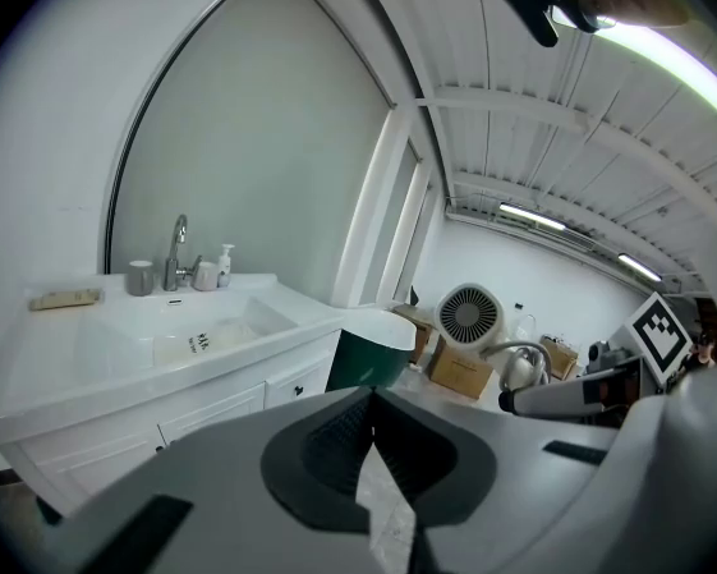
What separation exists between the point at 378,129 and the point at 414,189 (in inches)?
49.61

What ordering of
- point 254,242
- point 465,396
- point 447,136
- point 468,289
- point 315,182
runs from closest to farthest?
1. point 468,289
2. point 254,242
3. point 315,182
4. point 465,396
5. point 447,136

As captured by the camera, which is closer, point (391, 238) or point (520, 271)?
point (391, 238)

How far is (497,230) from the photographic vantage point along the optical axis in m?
3.88

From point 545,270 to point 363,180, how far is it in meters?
4.63

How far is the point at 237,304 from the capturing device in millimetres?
728

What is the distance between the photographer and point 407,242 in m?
2.73

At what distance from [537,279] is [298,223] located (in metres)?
5.06

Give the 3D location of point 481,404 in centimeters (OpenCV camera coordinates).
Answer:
(128.6, 123.9, 160.2)

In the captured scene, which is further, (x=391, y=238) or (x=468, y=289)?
(x=391, y=238)

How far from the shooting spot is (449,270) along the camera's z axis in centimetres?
434.9

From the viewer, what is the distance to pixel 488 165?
2.48m

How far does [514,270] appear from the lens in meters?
3.72

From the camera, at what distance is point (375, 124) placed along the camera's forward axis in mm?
1524

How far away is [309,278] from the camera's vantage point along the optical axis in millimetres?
1445

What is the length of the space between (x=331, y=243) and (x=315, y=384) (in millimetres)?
1134

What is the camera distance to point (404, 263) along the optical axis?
11.095ft

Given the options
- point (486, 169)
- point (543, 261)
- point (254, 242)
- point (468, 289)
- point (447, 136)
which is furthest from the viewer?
point (543, 261)

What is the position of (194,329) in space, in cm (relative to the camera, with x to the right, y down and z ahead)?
(-59.0, 14.5, 57.1)

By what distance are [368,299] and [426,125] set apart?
2424 millimetres

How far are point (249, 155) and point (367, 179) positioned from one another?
1193 mm

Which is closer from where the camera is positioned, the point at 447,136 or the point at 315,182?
the point at 315,182

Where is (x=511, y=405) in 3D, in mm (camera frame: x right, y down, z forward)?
(152, 118, 139)
